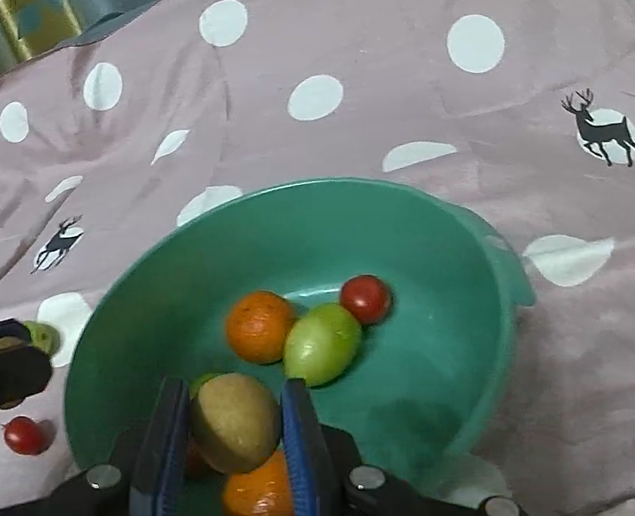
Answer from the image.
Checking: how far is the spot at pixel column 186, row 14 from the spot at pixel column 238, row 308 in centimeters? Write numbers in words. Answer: Forty-nine centimetres
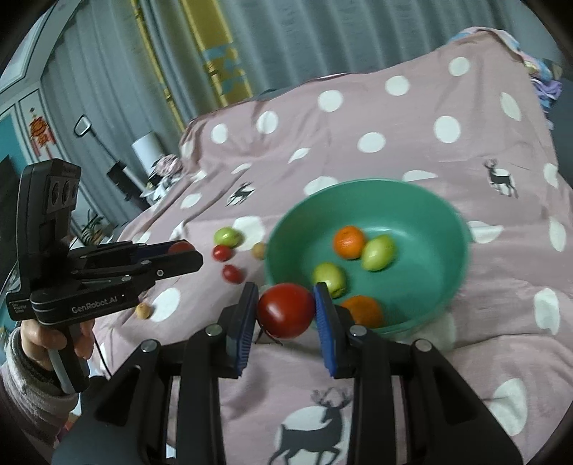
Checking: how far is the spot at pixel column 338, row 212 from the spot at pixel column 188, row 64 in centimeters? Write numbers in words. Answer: One hundred twenty centimetres
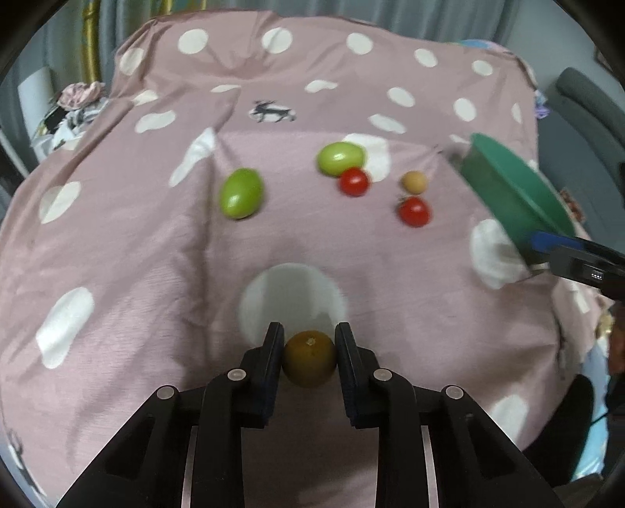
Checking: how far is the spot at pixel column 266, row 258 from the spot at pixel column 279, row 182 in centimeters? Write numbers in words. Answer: Nine centimetres
